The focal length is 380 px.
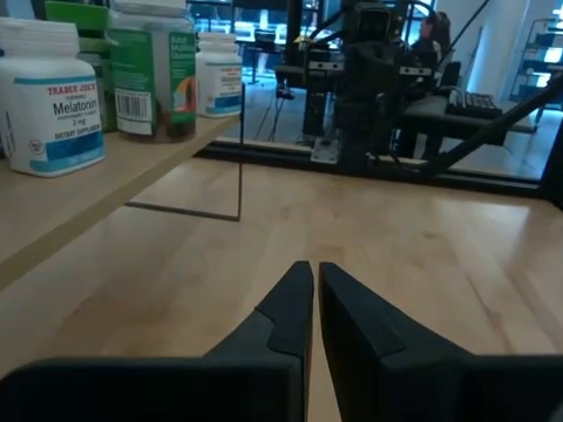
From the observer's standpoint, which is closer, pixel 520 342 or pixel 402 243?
pixel 520 342

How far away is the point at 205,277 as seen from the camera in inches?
15.46

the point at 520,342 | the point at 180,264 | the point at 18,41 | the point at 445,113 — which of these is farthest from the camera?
the point at 445,113

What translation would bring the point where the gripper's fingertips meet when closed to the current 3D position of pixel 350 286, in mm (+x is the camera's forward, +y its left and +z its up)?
(-22, -6, 3)

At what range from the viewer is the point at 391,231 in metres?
0.526

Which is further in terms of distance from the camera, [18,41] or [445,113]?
[445,113]

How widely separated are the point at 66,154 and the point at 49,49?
0.057 metres

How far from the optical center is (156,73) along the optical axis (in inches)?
11.18

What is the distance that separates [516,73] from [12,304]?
439.0cm

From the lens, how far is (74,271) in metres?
0.383

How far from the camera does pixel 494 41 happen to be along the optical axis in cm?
349.0

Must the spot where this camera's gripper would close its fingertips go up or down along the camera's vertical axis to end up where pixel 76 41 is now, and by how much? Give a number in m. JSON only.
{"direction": "up", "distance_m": 0.117}

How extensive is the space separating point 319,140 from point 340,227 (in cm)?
33.3

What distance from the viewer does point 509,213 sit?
24.47 inches

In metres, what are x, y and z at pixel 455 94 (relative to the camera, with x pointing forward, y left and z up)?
(1.202, -0.553, 0.370)

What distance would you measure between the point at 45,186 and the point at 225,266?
0.227 meters

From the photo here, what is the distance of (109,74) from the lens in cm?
30.3

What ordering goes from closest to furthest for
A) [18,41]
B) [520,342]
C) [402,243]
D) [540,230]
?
[18,41], [520,342], [402,243], [540,230]

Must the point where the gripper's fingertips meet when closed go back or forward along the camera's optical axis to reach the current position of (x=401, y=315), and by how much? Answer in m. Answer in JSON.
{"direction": "back", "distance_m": 0.037}

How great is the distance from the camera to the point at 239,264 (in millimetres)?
421

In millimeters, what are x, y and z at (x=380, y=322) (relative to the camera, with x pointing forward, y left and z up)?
(69, -18, -20)

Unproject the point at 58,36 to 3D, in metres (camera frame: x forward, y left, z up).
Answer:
(0.207, 0.122, 0.095)

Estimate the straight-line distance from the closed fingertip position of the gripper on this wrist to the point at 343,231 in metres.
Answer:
0.411

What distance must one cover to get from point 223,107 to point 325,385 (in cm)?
29.0

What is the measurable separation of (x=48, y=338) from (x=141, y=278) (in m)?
0.099

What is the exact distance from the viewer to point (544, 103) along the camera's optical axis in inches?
25.47
